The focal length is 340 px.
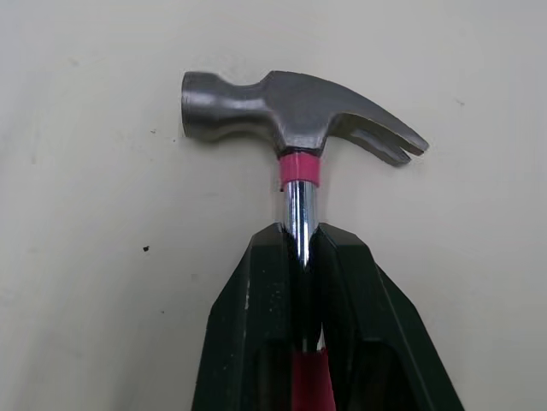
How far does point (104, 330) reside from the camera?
9.1 centimetres

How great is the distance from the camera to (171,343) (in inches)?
3.60

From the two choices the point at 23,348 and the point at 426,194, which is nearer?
the point at 23,348

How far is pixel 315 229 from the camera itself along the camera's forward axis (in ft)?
0.314

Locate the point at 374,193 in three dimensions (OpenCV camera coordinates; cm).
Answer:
(3.2, -0.5, 10.8)

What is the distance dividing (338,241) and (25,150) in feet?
0.325

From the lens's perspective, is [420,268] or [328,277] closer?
[328,277]

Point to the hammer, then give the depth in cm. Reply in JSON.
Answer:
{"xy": [295, 108], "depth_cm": 10.0}

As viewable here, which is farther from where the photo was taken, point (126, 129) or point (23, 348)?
point (126, 129)

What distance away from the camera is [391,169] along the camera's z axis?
0.112 meters

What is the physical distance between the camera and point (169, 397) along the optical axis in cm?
8.7

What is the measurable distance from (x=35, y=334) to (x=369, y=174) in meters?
0.108

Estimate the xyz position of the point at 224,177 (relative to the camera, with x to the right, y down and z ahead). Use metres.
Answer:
(-0.016, -0.010, 0.107)

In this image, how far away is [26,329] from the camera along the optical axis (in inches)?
3.53

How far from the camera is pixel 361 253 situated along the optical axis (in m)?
0.074

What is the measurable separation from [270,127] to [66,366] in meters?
0.086

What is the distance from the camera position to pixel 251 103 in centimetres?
9.9

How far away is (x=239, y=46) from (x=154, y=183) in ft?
0.195
